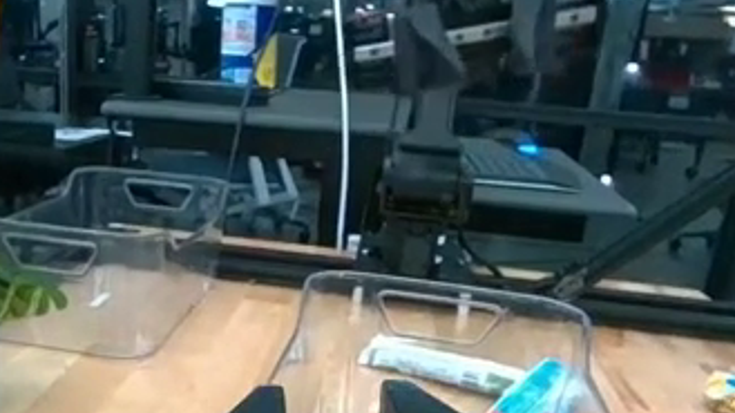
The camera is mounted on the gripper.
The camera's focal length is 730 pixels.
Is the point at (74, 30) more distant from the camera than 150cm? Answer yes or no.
yes
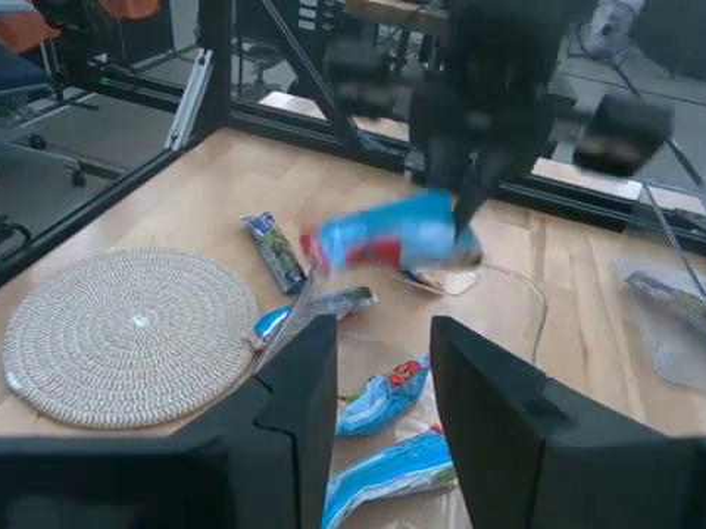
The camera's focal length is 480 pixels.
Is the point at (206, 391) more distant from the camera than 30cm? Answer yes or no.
yes
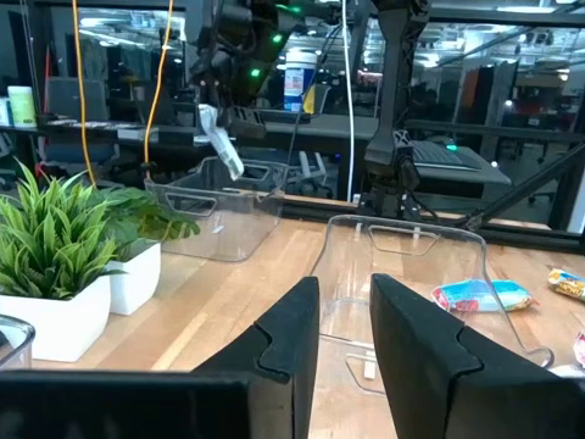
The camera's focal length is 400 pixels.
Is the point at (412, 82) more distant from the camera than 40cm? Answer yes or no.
yes
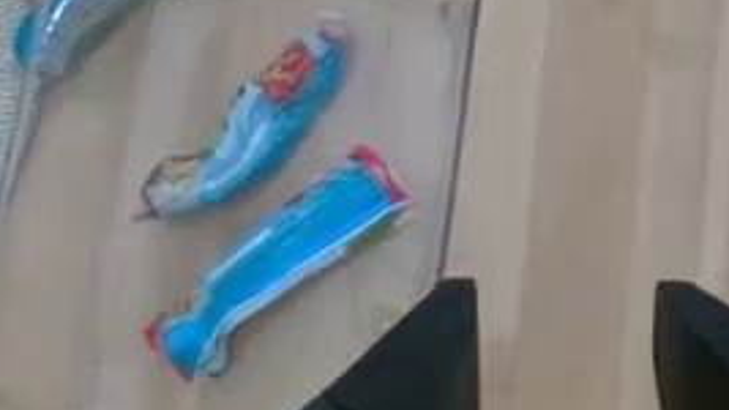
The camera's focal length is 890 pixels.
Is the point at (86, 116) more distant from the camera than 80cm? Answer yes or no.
no
